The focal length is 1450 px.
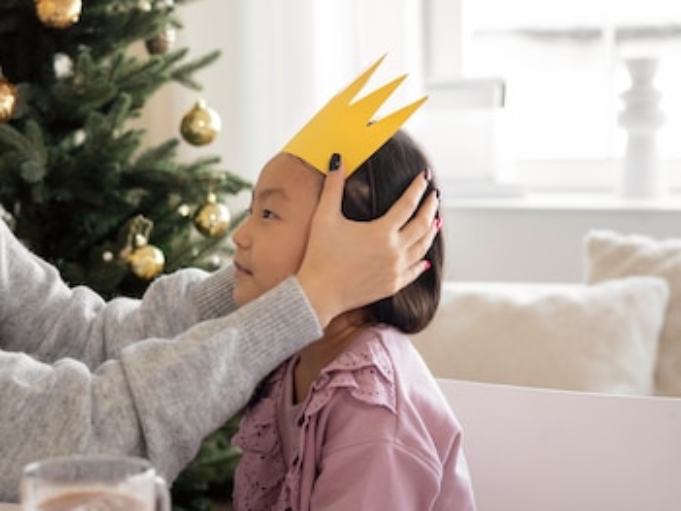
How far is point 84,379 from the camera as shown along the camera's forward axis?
1.27 metres

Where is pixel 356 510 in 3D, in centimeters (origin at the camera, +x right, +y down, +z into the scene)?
(1, 24, 135)

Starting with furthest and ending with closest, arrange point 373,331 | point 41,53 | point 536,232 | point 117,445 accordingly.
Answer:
point 536,232
point 41,53
point 373,331
point 117,445

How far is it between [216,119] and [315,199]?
1.27m

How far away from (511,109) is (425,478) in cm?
255

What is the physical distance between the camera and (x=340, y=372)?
4.75 feet

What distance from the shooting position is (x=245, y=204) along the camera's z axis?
3.74 meters

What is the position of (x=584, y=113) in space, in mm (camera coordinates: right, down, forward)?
(632, -367, 3789)

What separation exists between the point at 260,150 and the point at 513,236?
67 centimetres

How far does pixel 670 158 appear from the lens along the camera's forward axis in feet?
12.2

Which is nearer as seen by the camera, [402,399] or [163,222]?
[402,399]

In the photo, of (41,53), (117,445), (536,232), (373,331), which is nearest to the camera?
(117,445)

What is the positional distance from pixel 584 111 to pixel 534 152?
17 centimetres

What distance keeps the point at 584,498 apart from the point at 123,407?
587 mm

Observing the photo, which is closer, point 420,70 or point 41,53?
point 41,53

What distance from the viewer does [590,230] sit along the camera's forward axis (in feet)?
11.4

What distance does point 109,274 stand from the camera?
2.57m

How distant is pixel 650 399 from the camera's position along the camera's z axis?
5.27 ft

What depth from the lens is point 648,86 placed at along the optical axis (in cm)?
350

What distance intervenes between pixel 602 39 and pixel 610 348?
3.80ft

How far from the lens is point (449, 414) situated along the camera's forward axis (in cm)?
148

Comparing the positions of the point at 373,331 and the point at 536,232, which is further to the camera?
the point at 536,232

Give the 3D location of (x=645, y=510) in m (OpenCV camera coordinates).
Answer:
(0.33, 0.28, 1.60)
